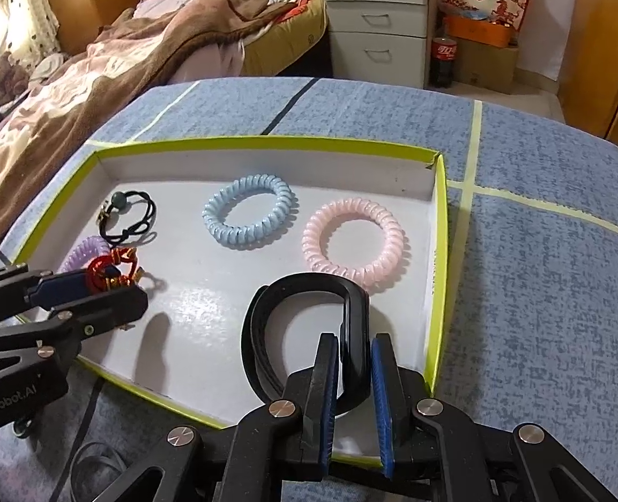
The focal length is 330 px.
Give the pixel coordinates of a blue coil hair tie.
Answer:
[250, 215]

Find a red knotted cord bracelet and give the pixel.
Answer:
[111, 271]

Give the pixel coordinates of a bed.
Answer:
(87, 79)

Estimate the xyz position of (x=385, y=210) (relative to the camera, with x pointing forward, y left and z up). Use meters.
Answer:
(0.173, -0.041, 0.022)

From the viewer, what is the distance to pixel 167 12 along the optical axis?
4.121 feet

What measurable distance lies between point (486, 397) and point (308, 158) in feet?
0.514

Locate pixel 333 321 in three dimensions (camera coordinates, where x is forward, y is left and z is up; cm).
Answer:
(14.6, -1.1, -3.1)

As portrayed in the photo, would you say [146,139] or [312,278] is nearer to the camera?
[312,278]

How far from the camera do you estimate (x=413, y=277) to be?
0.152 m

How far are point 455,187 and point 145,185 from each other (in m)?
0.226

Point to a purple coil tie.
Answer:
(87, 250)

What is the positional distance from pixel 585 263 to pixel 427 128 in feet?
0.474

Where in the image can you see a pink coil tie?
(352, 242)

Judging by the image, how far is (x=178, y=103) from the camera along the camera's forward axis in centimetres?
32.4

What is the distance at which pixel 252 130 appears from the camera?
0.835 ft

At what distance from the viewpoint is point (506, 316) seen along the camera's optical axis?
0.434 feet

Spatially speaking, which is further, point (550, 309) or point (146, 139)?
point (146, 139)

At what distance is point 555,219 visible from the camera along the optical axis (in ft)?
0.518

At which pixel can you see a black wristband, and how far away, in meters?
[296,320], 0.149 meters

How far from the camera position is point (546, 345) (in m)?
0.119

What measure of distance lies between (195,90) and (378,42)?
101.4cm

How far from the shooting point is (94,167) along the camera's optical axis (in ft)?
0.787

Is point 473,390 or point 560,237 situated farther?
point 560,237
